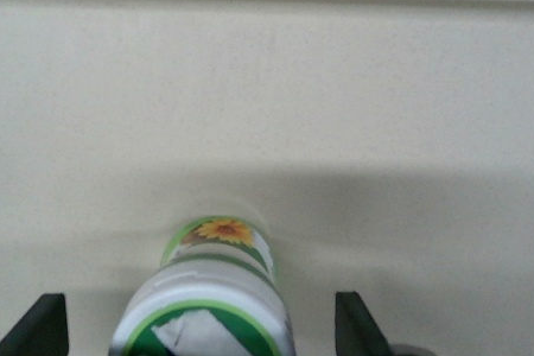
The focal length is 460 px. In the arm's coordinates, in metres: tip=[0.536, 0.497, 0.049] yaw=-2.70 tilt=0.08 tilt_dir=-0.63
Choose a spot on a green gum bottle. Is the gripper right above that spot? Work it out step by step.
Green gum bottle: at (203, 335)
Spot straight below the gripper: (203, 296)
Gap right in the image ≈ 0.003 m
Gap up in the image ≈ 0.002 m
Image right, in the arm's axes = (cos(yaw), sin(yaw)) = (cos(-2.70), sin(-2.70)) = (-0.904, -0.427)
Image up, in the arm's axes = (-sin(yaw), cos(yaw)) = (0.427, -0.904)
Move = gap right * image right + gap up * image up = 0.003 * (-0.904, -0.427) + 0.002 * (0.427, -0.904) = (-0.002, -0.003) m
Goal = tip + move = (0.536, 0.497) + (-0.002, -0.003) = (0.534, 0.494) m
Length of the move = sqrt((-0.002)^2 + (-0.003)^2) = 0.004 m
Lined up (within 0.02 m)? 0.004 < 0.02, so yes
